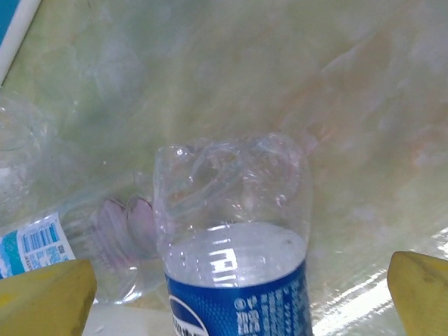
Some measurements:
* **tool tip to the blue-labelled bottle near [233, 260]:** 0.005 m
